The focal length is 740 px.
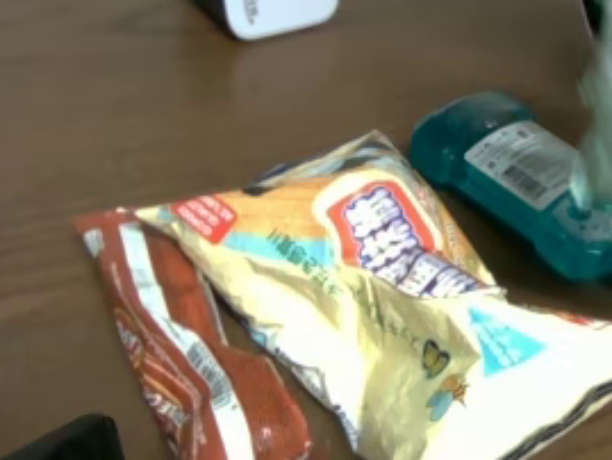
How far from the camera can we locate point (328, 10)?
54.6 cm

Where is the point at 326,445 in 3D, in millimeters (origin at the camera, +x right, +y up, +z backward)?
(9, -84, -299)

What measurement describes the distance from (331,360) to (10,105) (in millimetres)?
276

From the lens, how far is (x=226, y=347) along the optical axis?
0.30 meters

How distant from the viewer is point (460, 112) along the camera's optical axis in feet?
1.32

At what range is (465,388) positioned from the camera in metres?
0.24

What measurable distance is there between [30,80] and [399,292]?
0.31 metres

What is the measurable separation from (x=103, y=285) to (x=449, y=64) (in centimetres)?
28.6

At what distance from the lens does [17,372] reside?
1.086 feet

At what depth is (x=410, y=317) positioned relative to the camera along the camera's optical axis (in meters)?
0.28

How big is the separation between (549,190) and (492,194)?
1.25 inches

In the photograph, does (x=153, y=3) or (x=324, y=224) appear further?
(x=153, y=3)

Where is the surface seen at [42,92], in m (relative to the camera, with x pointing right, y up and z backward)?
(-0.154, 0.084, -0.485)

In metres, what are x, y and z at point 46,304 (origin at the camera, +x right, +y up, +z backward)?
(-0.110, -0.032, -0.358)

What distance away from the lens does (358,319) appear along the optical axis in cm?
30.3

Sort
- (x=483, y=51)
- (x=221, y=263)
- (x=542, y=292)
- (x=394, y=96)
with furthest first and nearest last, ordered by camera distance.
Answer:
(x=483, y=51) > (x=394, y=96) > (x=542, y=292) > (x=221, y=263)

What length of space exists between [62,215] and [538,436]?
258 mm

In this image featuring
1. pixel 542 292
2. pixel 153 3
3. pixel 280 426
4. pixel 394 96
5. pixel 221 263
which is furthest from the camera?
pixel 153 3

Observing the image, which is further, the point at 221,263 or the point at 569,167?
the point at 569,167

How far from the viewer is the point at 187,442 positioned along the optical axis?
0.911 feet

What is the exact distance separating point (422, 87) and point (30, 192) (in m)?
0.24

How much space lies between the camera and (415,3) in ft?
1.94

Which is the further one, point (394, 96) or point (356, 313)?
point (394, 96)
